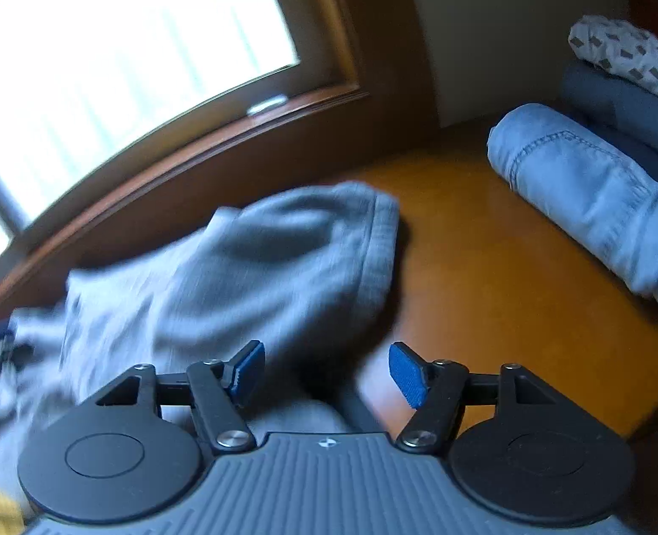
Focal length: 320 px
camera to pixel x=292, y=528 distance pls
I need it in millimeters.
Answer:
Looks like 37 mm.
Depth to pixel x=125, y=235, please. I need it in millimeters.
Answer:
That's 381 mm.
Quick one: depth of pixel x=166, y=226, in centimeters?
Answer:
The depth is 39.0 cm.
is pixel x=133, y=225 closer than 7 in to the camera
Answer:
no
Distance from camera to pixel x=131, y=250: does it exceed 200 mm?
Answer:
yes
